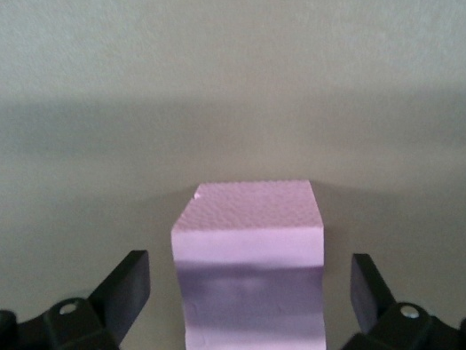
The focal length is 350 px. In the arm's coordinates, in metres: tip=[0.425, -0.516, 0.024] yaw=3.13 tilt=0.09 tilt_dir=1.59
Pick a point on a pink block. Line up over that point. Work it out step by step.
Pink block: pixel (248, 261)
Spot straight below the gripper: (251, 270)
Gap right in the picture ~ 0.002 m
Gap up in the picture ~ 0.023 m
Picture right, in the arm's axes = (cos(yaw), sin(yaw)) = (cos(3.13), sin(3.13)) = (-1.000, 0.012)
Picture up, in the arm's axes = (-sin(yaw), cos(yaw)) = (-0.012, -1.000)
Move = gap right * picture right + gap up * picture up = 0.002 * (-1.000, 0.012) + 0.023 * (-0.012, -1.000) = (-0.002, -0.023) m
Goal = tip + move = (0.425, -0.516) + (-0.002, -0.023) = (0.423, -0.539) m
Distance to move = sqrt((-0.002)**2 + (-0.023)**2) = 0.023 m
Already lined up (within 0.02 m)? 0.023 >= 0.02, so no
